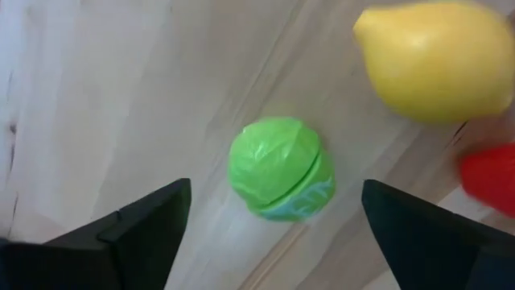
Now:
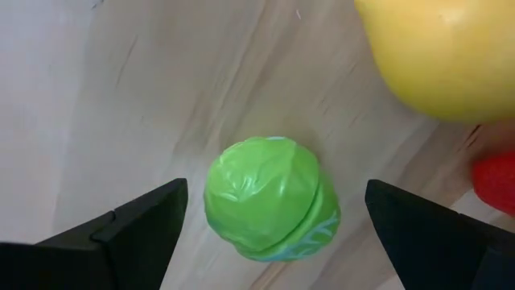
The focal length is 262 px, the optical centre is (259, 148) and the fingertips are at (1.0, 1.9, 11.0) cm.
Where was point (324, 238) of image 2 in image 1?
[321, 198]
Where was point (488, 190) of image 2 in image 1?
[475, 185]
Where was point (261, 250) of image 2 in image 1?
[269, 202]
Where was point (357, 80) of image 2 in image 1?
[355, 84]
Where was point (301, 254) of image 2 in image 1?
[301, 211]
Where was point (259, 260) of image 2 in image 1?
[266, 216]
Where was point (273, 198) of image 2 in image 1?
[280, 159]
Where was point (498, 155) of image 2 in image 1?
[480, 153]
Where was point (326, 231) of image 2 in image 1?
[322, 193]
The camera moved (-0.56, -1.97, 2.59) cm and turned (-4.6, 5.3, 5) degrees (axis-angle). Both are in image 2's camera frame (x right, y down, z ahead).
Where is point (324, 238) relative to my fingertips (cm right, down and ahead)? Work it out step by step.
Same point in image 1: (321, 198)
Lens distortion: small
Corrected for the turn = (321, 198) rotated by (4.6, -5.3, -5) degrees = (298, 171)
Disparity in y = 171 - 238 = -67 px
Pixels from centre = 171 - 148 = 23 px
Depth = (focal length * move down - pixels from centre * move ahead) / disparity = (262 * (-1.97) - 23 * 2.59) / (-67) = (-516.14 - 59.57) / (-67) = -575.71 / (-67) = 8.6 cm
Right of the camera = (x - centre x) * depth / focal length = (324 - 259) * 8.6 / 262 = 2.1 cm
Down from the camera = (y - centre y) * depth / focal length = (238 - 148) * 8.6 / 262 = 3.0 cm
From the fingertips = (right, down, depth) - fingertips = (2.1, 3.0, 8.6) - (1.0, 1.9, 11.0) = (1.1, 1.1, -2.4) cm
If I closed now, would that point be between the fingertips? maybe
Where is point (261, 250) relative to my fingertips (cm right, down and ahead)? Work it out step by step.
Same point in image 1: (269, 202)
Lens distortion: small
Corrected for the turn = (269, 202) rotated by (4.6, -5.3, -5) degrees = (248, 180)
Disparity in y = 180 - 250 = -70 px
Pixels from centre = 180 - 148 = 32 px
Depth = (focal length * move down - pixels from centre * move ahead) / disparity = (262 * (-1.97) - 32 * 2.59) / (-70) = (-516.14 - 82.88) / (-70) = -599.02 / (-70) = 8.6 cm
Right of the camera = (x - centre x) * depth / focal length = (261 - 259) * 8.6 / 262 = 0.1 cm
Down from the camera = (y - centre y) * depth / focal length = (250 - 148) * 8.6 / 262 = 3.3 cm
From the fingertips = (right, down, depth) - fingertips = (0.1, 3.3, 8.6) - (1.0, 1.9, 11.0) = (-0.9, 1.4, -2.4) cm
If I closed now, would that point be between the fingertips? maybe
